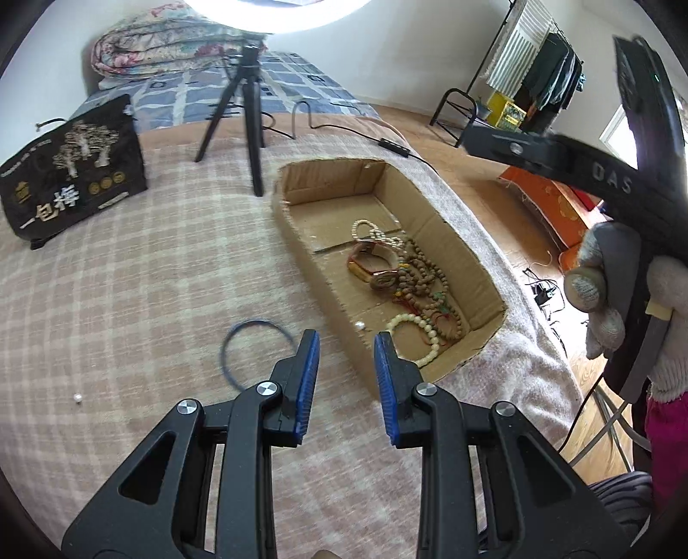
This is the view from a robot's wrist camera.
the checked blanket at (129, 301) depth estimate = 20.0 centimetres
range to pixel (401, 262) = 28.1 centimetres
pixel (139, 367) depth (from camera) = 17.2 centimetres
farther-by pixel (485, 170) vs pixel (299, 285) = 129.6 centimetres
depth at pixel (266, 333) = 23.1 centimetres
